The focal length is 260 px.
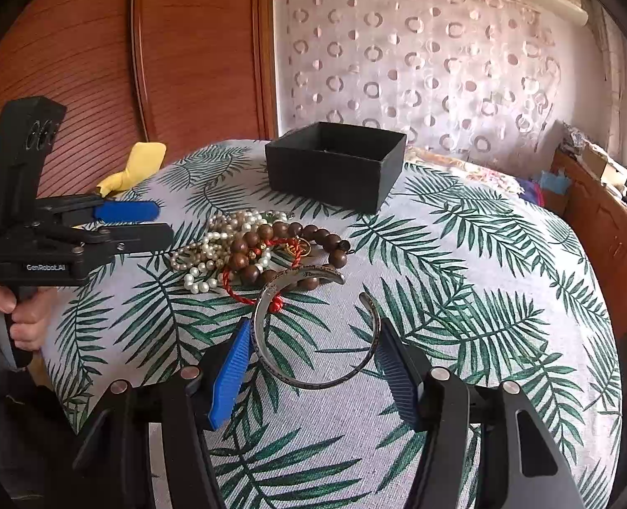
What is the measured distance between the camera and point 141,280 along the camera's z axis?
18.6 centimetres

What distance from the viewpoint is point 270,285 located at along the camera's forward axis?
0.127m

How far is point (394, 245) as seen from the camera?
0.688 ft

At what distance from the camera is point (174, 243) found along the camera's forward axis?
223mm

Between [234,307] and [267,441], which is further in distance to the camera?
[234,307]

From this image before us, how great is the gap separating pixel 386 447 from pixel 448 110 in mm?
2123

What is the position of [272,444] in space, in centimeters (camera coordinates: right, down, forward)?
(-2.1, 9.4, 10.0)

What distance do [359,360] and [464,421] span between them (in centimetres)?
8.9

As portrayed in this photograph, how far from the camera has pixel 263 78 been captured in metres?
1.148

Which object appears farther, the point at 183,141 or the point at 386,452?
the point at 183,141

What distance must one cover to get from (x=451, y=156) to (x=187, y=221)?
209.4 centimetres

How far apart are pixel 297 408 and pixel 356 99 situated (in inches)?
86.89

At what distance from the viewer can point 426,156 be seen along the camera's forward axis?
1.181 meters

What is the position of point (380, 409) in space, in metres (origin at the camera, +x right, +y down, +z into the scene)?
(0.035, 0.080, 0.112)

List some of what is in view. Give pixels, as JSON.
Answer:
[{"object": "silver cuff bangle", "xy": [320, 384]}]

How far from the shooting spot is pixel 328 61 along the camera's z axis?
1683 millimetres

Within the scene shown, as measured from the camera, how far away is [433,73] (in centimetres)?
139.9

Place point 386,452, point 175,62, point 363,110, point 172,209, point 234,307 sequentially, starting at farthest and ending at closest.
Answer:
point 363,110 → point 175,62 → point 172,209 → point 234,307 → point 386,452
